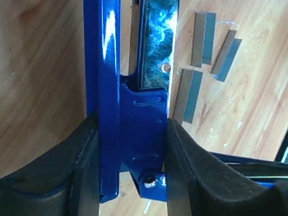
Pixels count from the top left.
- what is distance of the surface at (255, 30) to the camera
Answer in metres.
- 0.269 m
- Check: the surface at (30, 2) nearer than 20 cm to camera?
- Yes
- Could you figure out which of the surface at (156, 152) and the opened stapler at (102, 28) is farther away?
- The surface at (156, 152)
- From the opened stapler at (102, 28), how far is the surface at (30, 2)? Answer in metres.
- 0.033 m
